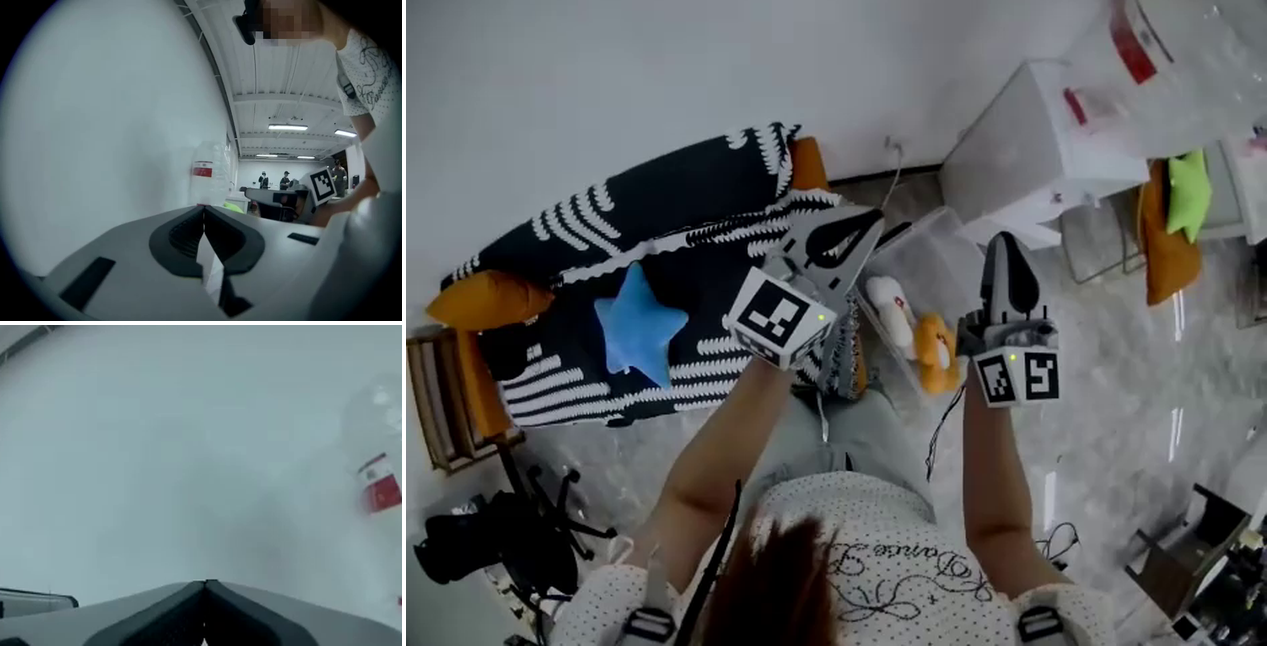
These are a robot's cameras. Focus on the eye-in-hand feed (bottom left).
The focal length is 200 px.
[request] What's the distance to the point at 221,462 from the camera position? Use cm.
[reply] 56.3cm
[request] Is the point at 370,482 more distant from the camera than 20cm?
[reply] yep
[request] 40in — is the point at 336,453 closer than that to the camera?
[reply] yep
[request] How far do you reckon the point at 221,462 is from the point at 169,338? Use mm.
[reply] 685mm
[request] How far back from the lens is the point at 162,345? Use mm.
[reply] 791mm
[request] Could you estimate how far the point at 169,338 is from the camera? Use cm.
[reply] 80.0cm
